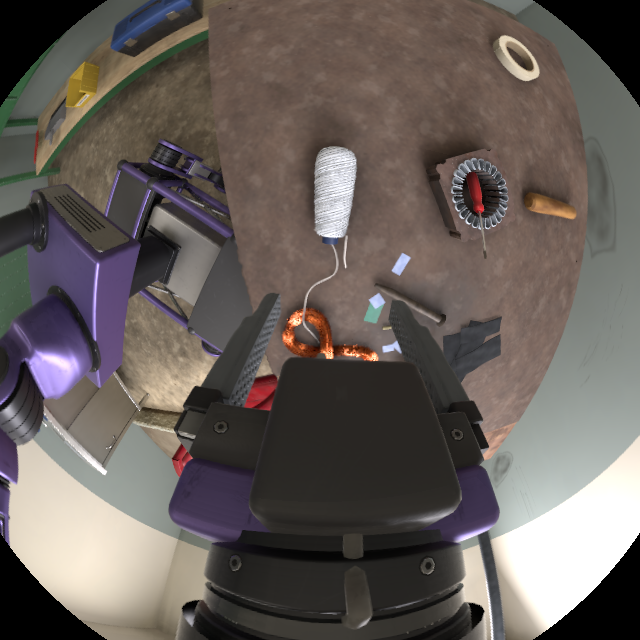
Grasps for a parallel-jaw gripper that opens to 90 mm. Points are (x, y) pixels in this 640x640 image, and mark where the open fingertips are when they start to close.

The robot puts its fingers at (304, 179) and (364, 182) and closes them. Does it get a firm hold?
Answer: Yes

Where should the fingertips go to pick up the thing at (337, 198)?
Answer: [[306, 195], [361, 198]]

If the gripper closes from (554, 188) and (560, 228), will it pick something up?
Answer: Yes

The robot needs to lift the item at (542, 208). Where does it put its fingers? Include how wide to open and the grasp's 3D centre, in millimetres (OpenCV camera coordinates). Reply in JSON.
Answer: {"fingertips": [[549, 193], [549, 219]], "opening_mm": 51, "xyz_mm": [411, -203, 230]}

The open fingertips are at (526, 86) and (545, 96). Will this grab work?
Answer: No

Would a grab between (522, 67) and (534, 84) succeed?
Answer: Yes

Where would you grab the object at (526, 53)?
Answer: [[518, 57], [539, 90]]

